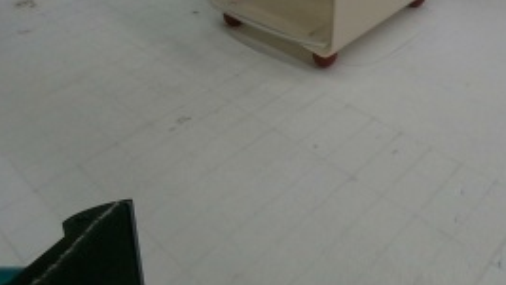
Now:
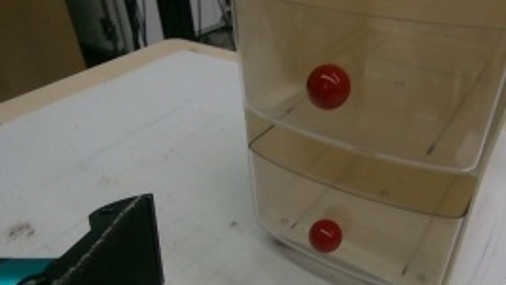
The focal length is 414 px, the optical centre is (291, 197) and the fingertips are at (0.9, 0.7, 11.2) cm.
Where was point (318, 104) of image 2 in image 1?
out of view
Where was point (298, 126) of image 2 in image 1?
out of view
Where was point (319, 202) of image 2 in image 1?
out of view
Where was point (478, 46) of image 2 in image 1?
out of view
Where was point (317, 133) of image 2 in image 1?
out of view
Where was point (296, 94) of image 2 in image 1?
out of view
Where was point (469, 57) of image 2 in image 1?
out of view
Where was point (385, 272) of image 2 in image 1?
[292, 31]
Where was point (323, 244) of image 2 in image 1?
out of view
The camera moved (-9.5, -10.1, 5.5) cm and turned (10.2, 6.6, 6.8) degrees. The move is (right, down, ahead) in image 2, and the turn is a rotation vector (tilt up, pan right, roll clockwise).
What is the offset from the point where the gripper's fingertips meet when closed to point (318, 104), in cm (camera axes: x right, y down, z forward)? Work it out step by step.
Match in image 1: out of view, so can't triangulate
Depth ≈ 17.1 cm
Right of the camera = (x - centre x) * depth / focal length = (318 - 291) * 17.1 / 414 = 1.1 cm
Down from the camera = (y - centre y) * depth / focal length = (104 - 197) * 17.1 / 414 = -3.8 cm
From the fingertips = (right, down, depth) - fingertips = (1.1, -3.8, 17.1) - (0.9, 0.7, 11.2) = (0.2, -4.5, 5.9) cm
Would the fingertips close on that exact spot? no
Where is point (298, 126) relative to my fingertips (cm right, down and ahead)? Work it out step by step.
Match in image 1: out of view, so can't triangulate
Depth ≈ 20.1 cm
Right of the camera = (x - centre x) * depth / focal length = (298 - 291) * 20.1 / 414 = 0.3 cm
Down from the camera = (y - centre y) * depth / focal length = (126 - 197) * 20.1 / 414 = -3.4 cm
From the fingertips = (right, down, depth) - fingertips = (0.3, -3.4, 20.1) - (0.9, 0.7, 11.2) = (-0.6, -4.1, 8.9) cm
Would the fingertips close on that exact spot? no
